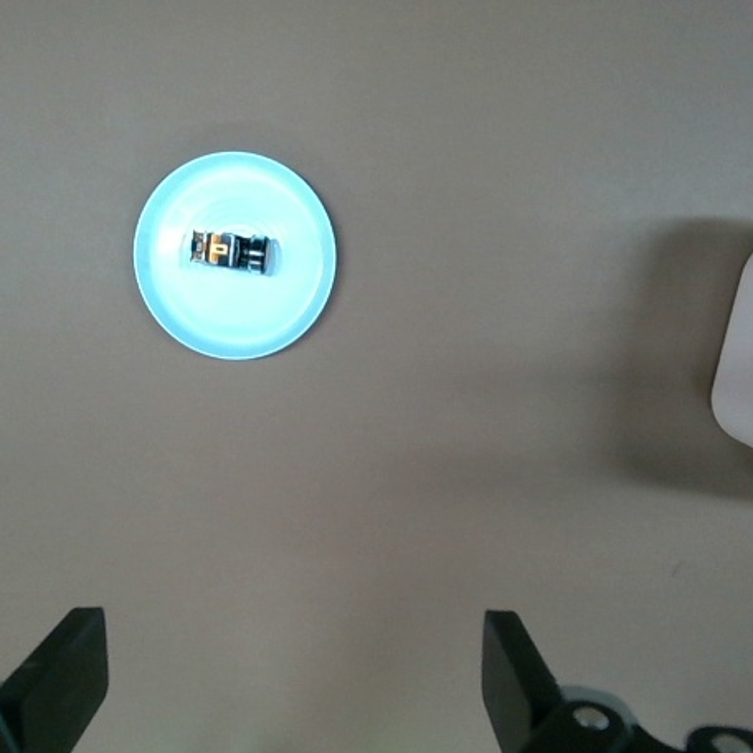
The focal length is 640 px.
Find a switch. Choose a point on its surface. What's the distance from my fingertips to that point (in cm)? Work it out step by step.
Where the fingertips would meet: at (295, 645), depth ~ 16.4 cm
Switch: at (235, 251), depth ~ 56.8 cm
Forward = object depth - fingertip depth = 56.8 - 16.4 = 40.4 cm
Right of the fingertips ~ -7.9 cm
Down from the fingertips ~ -19.7 cm
Straight-line distance = sqrt(forward**2 + right**2 + down**2) = sqrt(40.4**2 + (-7.9)**2 + (-19.7)**2) = 45.6 cm
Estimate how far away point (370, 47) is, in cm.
56.1
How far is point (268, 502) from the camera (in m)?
0.637
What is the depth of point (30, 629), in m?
0.668
